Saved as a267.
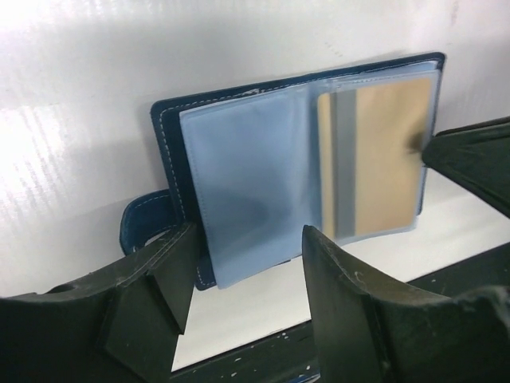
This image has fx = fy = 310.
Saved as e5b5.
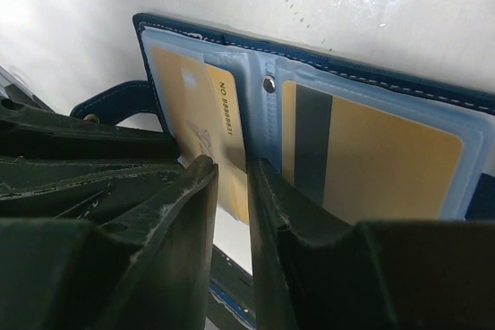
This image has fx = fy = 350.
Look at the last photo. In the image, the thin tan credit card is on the right.
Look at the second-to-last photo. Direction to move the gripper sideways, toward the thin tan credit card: right.
